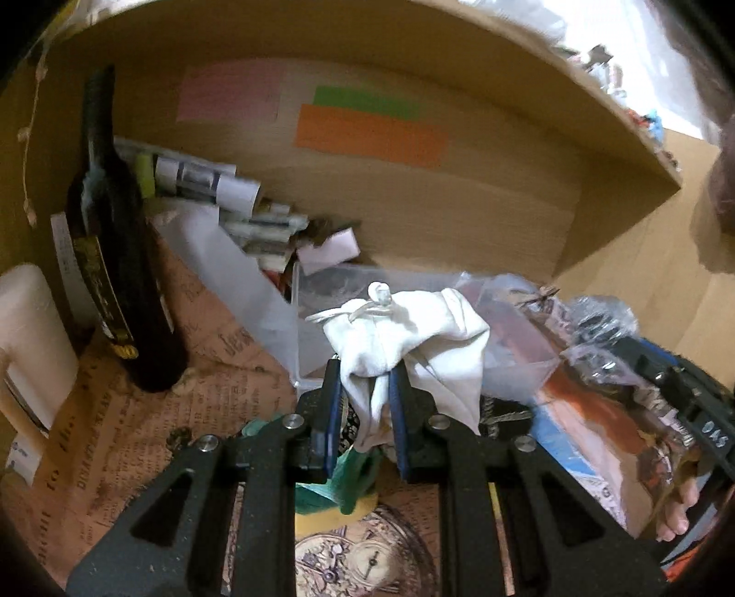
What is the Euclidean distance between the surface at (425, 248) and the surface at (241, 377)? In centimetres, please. Close to 32.5 centimetres.
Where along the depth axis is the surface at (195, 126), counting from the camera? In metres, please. Approximately 0.276 metres.
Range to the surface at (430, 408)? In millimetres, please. Depth: 86 millimetres.
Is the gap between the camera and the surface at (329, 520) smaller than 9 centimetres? nope
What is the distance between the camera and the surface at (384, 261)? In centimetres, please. 43.7 centimetres.
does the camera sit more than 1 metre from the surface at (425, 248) nope
